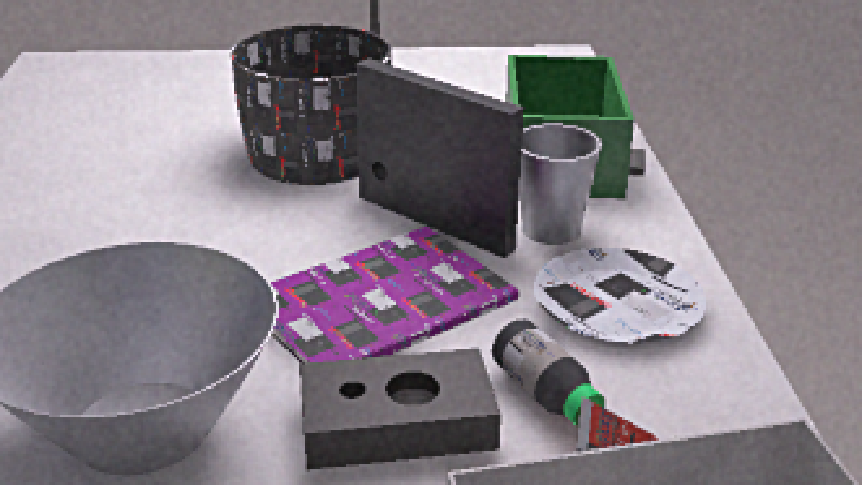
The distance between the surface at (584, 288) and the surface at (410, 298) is 6.4 inches.
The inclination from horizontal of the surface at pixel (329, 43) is 89 degrees.
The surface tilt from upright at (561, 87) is 0 degrees.
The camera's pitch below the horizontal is 31 degrees.
